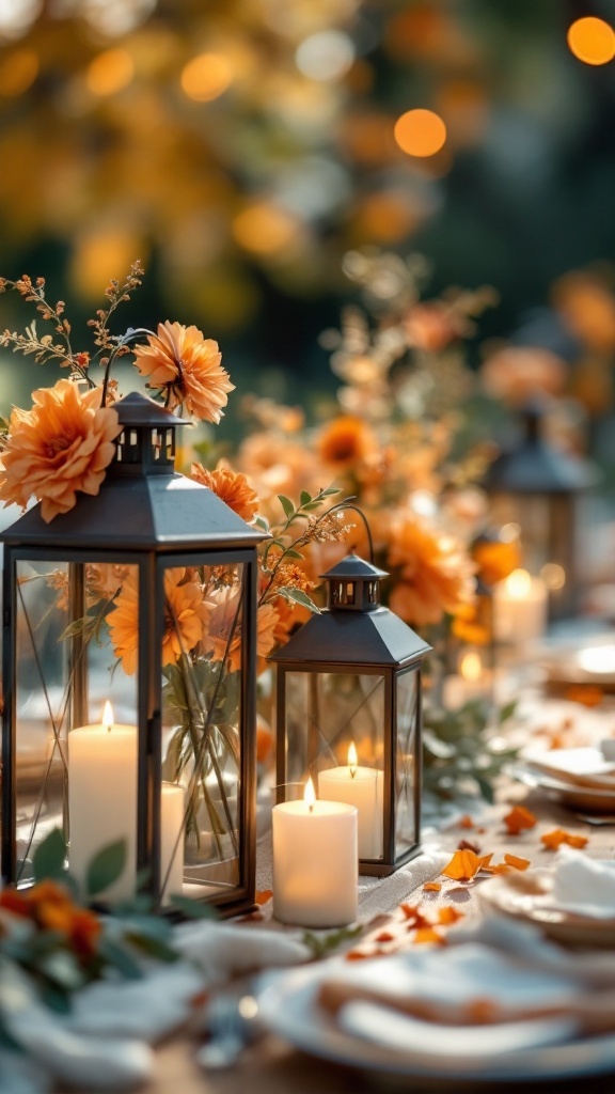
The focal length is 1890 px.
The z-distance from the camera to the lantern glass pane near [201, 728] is 1.67 m.
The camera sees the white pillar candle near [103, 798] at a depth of 1.61 m.
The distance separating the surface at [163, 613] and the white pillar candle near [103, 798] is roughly 0.17 m.
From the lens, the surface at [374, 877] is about 1.79 m away.
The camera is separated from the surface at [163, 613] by 1.58 m.
